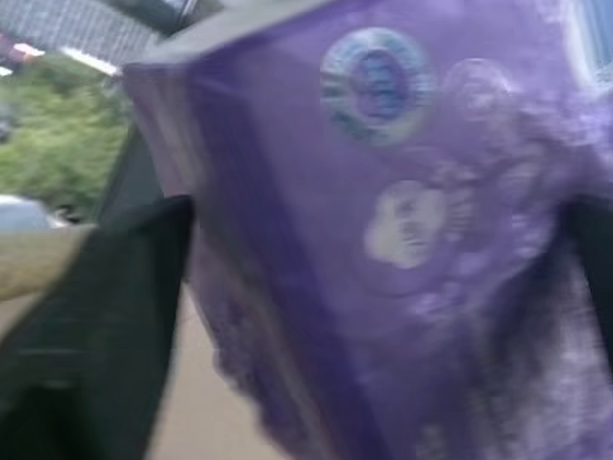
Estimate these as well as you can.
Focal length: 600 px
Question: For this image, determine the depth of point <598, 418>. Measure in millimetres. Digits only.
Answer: 112

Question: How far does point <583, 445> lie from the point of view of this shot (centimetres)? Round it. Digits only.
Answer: 11

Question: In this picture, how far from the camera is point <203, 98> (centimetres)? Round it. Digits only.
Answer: 7

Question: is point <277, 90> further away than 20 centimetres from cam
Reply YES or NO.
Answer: NO

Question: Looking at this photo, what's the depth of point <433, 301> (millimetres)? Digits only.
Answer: 86

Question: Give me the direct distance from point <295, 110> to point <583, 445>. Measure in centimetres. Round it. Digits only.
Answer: 9

